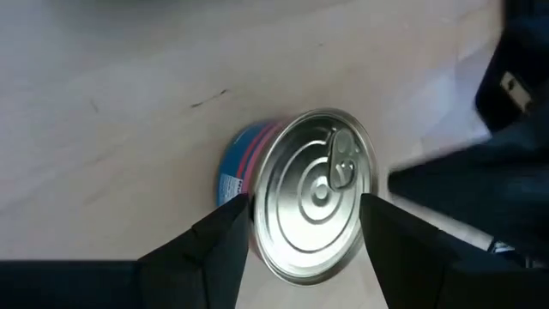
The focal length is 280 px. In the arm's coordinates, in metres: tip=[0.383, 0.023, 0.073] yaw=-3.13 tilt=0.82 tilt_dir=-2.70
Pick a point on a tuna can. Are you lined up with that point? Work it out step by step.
Tuna can: at (313, 206)
Where the gripper would land, going straight down: (277, 201)
Offset right in the picture ≈ 0.021 m
Offset up in the picture ≈ -0.005 m
Picture right, in the arm's axes = (cos(yaw), sin(yaw)) = (cos(-3.13), sin(-3.13)) = (-1.000, -0.012)
Picture up, in the arm's axes = (-sin(yaw), cos(yaw)) = (0.012, -1.000)
Move = offset right × picture right + offset up × picture up = 0.021 × (-1.000, -0.012) + (-0.005) × (0.012, -1.000) = (-0.021, 0.005) m
Target = tip + move = (0.383, 0.023) + (-0.021, 0.005) = (0.362, 0.028) m
Distance to move = √((-0.021)² + 0.005²) = 0.022 m
Lined up (within 0.02 m)? 0.022 ≥ 0.02, so no
